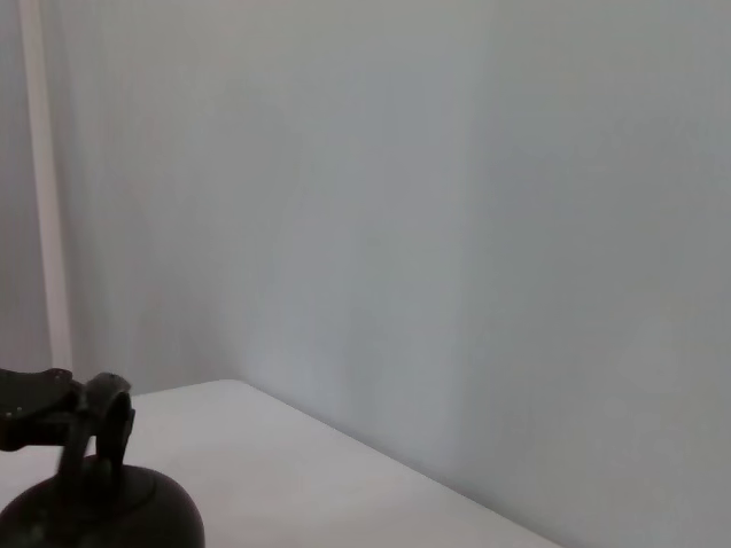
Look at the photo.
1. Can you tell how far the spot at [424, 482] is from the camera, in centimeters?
60.6
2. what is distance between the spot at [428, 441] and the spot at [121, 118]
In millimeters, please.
680
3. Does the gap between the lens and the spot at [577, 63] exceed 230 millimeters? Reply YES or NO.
YES
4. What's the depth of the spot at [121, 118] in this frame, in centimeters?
101.3
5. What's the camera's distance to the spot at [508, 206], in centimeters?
51.6
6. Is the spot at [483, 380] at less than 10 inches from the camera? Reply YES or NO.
NO
